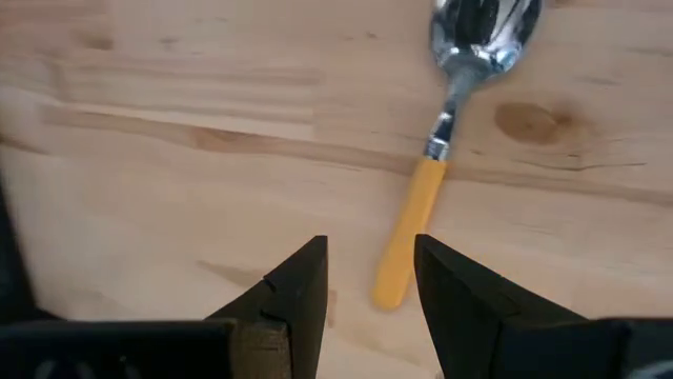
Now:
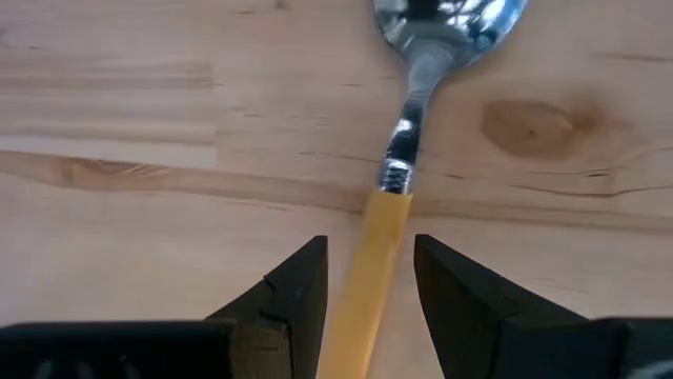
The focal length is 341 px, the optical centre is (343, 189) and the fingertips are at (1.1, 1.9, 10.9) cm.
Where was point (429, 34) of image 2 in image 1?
[466, 61]
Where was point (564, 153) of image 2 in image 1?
[549, 140]
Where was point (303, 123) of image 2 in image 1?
[374, 111]
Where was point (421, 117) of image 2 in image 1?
[455, 111]
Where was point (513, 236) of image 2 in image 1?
[512, 195]
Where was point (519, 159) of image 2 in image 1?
[519, 143]
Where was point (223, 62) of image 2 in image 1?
[325, 69]
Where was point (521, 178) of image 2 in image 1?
[520, 156]
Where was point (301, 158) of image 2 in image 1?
[372, 135]
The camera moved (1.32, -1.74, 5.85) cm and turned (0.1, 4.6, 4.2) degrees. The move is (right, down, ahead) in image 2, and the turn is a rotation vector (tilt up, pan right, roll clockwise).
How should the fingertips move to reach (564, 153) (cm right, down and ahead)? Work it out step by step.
Same point in image 1: (549, 140)
Lens distortion: small
With the camera's turn undone = (549, 140) rotated by (-0.1, -4.6, -4.2) degrees = (509, 129)
Parallax in x = 509 − 564 = -55 px
Pixels from centre = 509 − 343 = 166 px
Depth = (focal length × move right − pixels from centre × move ahead) ÷ parallax = (341 × 1.32 − 166 × 5.85) ÷ (-55) = (450.12 − 971.1) ÷ (-55) = -520.98 ÷ (-55) = 9.5 cm
Right of the camera = (x − centre x) × depth ÷ focal length = (564 − 343) × 9.5 ÷ 341 = 6.2 cm
Down from the camera = (y − centre y) × depth ÷ focal length = (153 − 189) × 9.5 ÷ 341 = -1.0 cm
Offset = (right, down, depth) − fingertips = (6.2, -1.0, 9.5) − (1.1, 1.9, 10.9) = (5.1, -2.9, -1.4) cm
Between the fingers? no
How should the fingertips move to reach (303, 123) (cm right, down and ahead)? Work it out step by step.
Same point in image 1: (374, 111)
Lens distortion: small
With the camera's turn undone = (374, 111) rotated by (-0.1, -4.6, -4.2) degrees = (341, 111)
Parallax in x = 341 − 303 = 38 px
Pixels from centre = 341 − 343 = -2 px
Depth = (focal length × move right − pixels from centre × move ahead) ÷ parallax = (341 × 1.32 − (-2) × 5.85) ÷ 38 = (450.12 − (-11.7)) ÷ 38 = 461.82 ÷ 38 = 12.2 cm
Right of the camera = (x − centre x) × depth ÷ focal length = (303 − 343) × 12.2 ÷ 341 = -1.4 cm
Down from the camera = (y − centre y) × depth ÷ focal length = (123 − 189) × 12.2 ÷ 341 = -2.4 cm
Offset = (right, down, depth) − fingertips = (-1.4, -2.4, 12.2) − (1.1, 1.9, 10.9) = (-2.5, -4.3, 1.3) cm
Between the fingers? no
